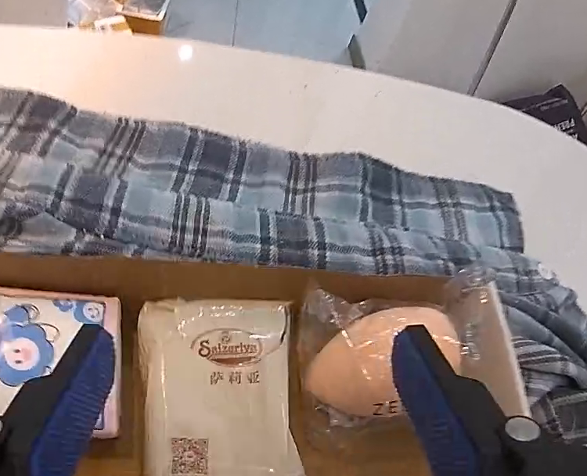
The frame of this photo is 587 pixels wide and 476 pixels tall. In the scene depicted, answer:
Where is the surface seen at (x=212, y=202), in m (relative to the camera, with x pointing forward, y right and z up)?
(0.231, -0.039, 0.017)

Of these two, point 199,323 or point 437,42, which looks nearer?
point 199,323

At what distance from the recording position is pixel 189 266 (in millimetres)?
160

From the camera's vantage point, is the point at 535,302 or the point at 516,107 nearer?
the point at 535,302

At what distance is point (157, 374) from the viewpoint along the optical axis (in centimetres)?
15.2

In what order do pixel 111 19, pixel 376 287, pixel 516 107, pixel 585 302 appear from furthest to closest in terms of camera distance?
pixel 516 107, pixel 111 19, pixel 585 302, pixel 376 287

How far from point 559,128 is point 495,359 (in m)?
1.578

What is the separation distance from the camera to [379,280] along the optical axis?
0.180 meters

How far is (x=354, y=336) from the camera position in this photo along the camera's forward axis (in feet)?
0.540

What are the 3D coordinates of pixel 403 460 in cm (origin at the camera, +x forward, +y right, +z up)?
(18.4, 4.7, -9.4)

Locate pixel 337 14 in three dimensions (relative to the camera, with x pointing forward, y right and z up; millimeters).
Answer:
(1914, 205, 959)

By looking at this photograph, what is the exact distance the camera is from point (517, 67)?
1406 mm

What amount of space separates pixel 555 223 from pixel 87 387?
0.334 m

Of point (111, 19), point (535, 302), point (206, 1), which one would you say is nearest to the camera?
point (535, 302)

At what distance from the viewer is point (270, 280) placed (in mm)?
171

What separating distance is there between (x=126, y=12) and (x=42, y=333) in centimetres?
132.5

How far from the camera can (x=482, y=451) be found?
7.3cm

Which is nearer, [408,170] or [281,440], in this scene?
[281,440]

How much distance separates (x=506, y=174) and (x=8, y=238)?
0.323 m

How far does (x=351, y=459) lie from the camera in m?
0.179

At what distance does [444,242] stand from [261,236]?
0.349 feet

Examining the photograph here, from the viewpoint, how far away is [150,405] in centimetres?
14.8

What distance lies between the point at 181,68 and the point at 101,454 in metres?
0.231
